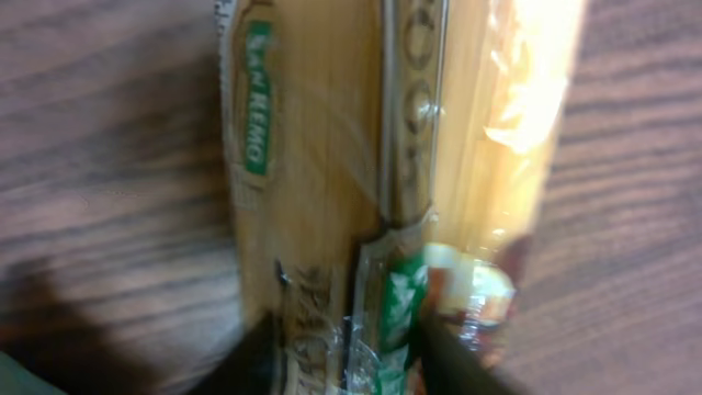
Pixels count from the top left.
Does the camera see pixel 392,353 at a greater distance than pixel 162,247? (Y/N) N
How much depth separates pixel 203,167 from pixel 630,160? Relative to pixel 203,167, pixel 630,160 is further back by 24mm.
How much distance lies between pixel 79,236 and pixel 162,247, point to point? Between pixel 79,236 and pixel 162,247, the distance is 22mm.
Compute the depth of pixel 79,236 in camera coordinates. Judging by eye, pixel 79,236 is 97mm from the camera.
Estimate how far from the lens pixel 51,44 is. The estimated depth of pixel 51,44 from the camera is 81mm.
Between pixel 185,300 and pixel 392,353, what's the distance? From pixel 185,300 to pixel 392,353 it is 66mm.
